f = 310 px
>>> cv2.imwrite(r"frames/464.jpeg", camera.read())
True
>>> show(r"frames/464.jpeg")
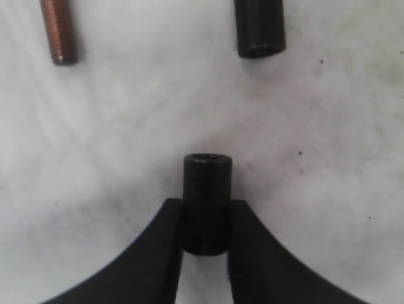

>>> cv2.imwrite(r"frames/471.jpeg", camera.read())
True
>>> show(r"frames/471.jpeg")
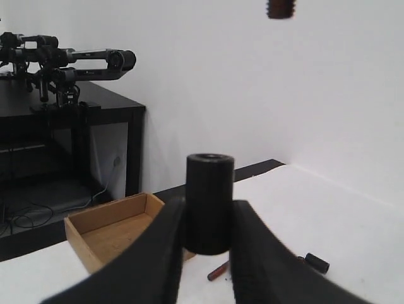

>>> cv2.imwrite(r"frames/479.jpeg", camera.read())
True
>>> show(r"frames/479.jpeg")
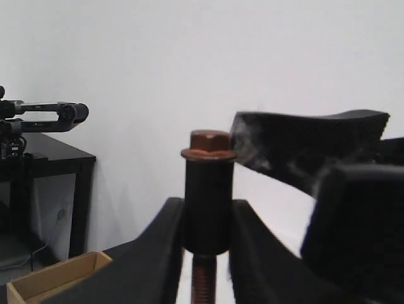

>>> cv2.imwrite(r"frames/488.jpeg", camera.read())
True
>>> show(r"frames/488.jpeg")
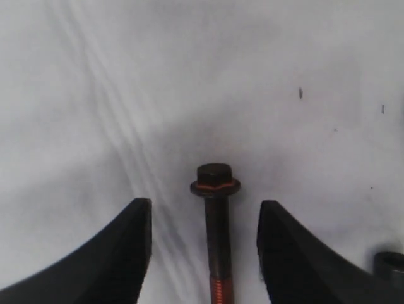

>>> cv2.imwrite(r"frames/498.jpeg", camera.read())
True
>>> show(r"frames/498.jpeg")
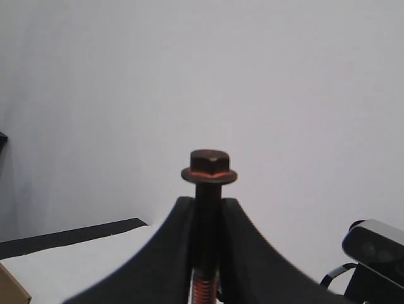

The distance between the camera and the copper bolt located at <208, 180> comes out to 10.2 centimetres.
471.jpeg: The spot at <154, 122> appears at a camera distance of 143.6 centimetres.
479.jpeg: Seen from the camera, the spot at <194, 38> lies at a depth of 99.6 centimetres.
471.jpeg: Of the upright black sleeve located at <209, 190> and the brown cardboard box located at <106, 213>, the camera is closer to the upright black sleeve.
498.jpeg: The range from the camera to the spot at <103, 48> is 106.5 centimetres.
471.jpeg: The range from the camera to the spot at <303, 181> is 79.3 centimetres.
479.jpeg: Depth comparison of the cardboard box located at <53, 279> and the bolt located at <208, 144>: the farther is the cardboard box.
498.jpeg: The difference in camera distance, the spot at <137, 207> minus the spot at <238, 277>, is 89.0 centimetres.
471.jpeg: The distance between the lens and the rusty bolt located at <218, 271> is 45.7 centimetres.
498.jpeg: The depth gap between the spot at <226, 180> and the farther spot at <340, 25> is 57.7 centimetres.
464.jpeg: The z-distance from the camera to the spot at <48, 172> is 12.3 centimetres.
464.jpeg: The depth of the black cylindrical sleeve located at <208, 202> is 10.7 centimetres.
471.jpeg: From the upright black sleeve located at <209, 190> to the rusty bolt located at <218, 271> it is 39.1 centimetres.
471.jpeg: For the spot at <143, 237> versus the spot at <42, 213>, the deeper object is the spot at <42, 213>.
